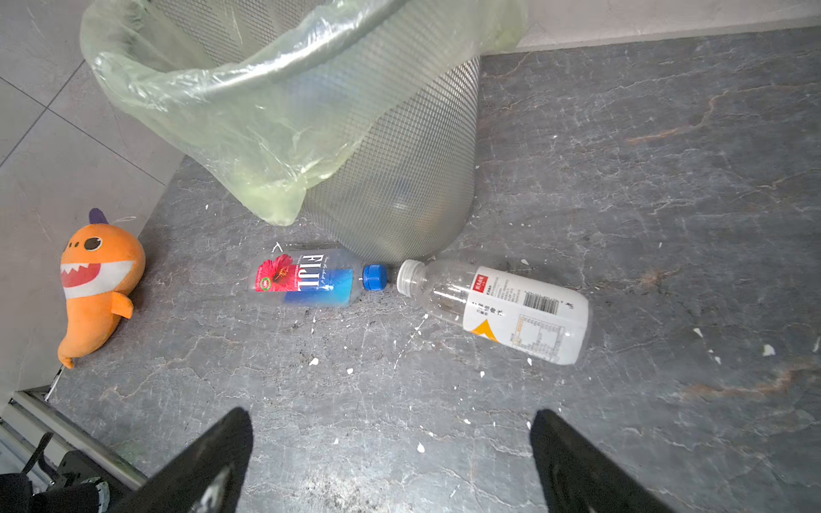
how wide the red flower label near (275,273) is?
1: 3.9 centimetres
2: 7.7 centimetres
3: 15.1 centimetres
1
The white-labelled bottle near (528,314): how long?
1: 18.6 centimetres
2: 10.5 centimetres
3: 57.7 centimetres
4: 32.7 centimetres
1
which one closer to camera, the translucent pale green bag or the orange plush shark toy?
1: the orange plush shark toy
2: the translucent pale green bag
2
